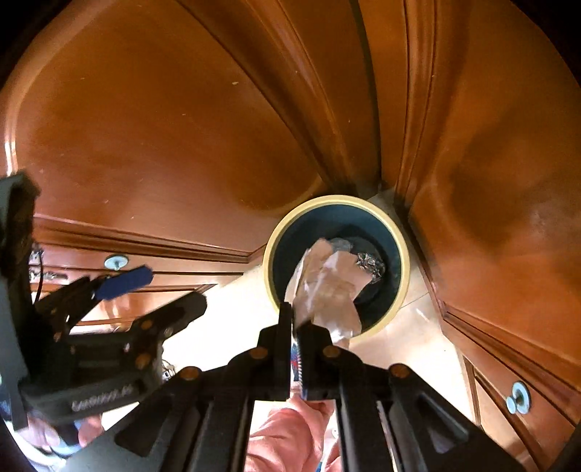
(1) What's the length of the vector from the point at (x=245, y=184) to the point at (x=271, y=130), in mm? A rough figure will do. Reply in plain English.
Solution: The point at (x=245, y=184) and the point at (x=271, y=130) sit about 82 millimetres from each other.
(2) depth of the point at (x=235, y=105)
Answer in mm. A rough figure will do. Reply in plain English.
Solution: The estimated depth of the point at (x=235, y=105) from the camera is 145 millimetres.
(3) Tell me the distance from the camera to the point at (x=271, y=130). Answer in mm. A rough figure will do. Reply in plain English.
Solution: The point at (x=271, y=130) sits 191 millimetres from the camera.
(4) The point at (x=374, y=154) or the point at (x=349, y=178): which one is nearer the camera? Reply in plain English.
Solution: Of the point at (x=374, y=154) and the point at (x=349, y=178), the lower depth value goes to the point at (x=374, y=154).
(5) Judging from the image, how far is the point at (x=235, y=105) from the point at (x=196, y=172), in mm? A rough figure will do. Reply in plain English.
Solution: The distance of the point at (x=235, y=105) from the point at (x=196, y=172) is about 81 millimetres.
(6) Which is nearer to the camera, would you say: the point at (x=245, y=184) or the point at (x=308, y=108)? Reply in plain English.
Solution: Between the point at (x=245, y=184) and the point at (x=308, y=108), the lens is nearest to the point at (x=308, y=108).
